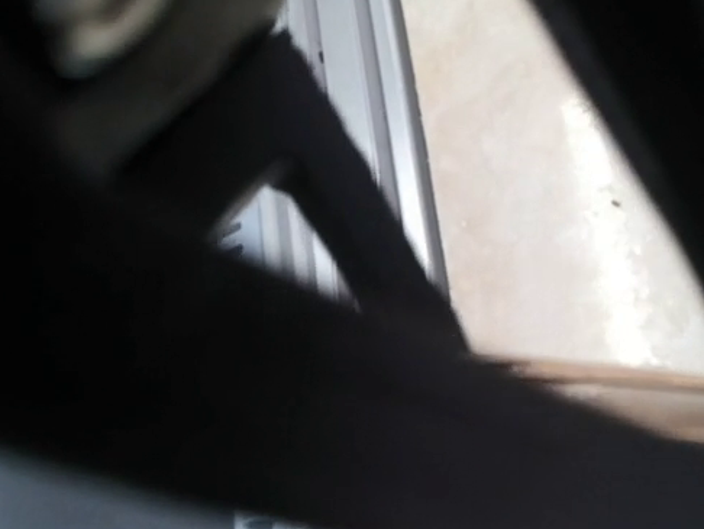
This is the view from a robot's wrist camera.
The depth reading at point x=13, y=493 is 490 millimeters.
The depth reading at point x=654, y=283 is 222 millimeters.
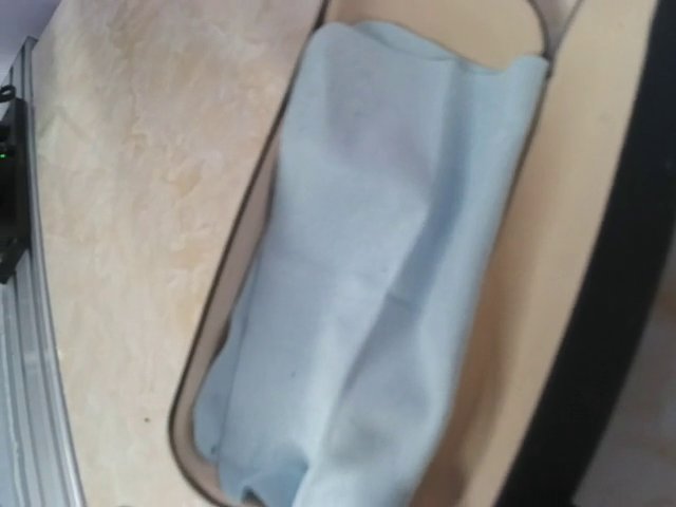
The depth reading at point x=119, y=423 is 231 millimeters.
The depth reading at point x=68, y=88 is 387 millimeters.
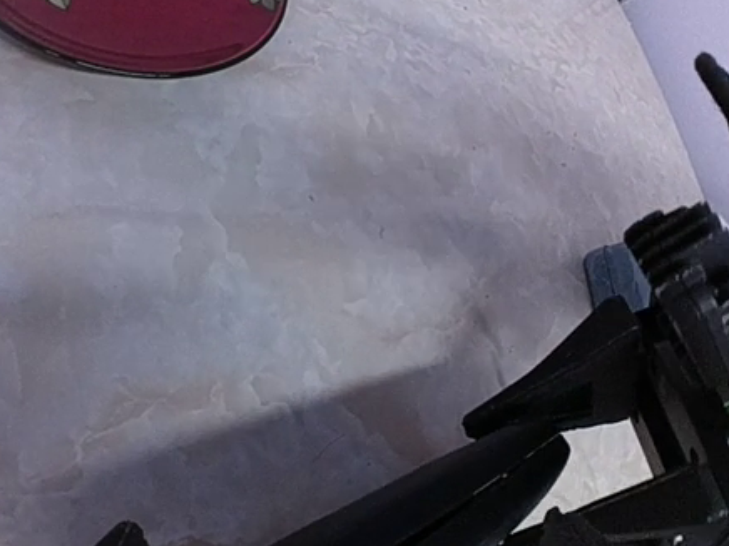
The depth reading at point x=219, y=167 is 220 millimeters.
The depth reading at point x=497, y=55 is 396 millimeters.
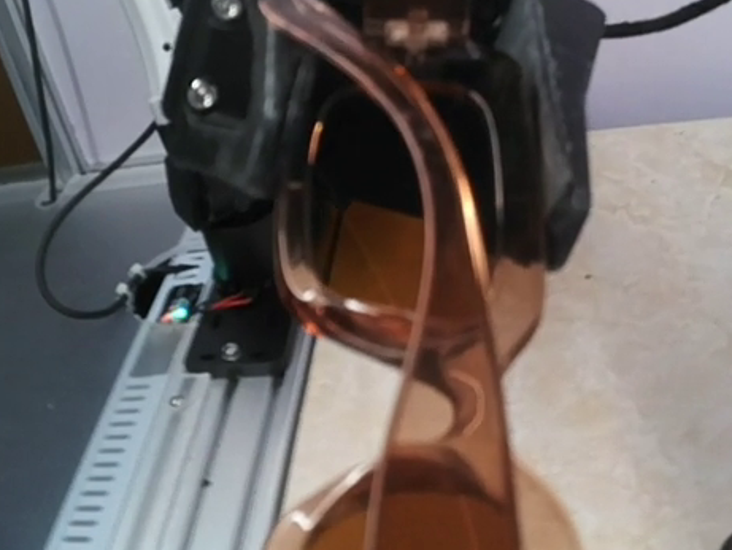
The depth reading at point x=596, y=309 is 501 millimeters.
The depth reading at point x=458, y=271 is 95 millimeters.
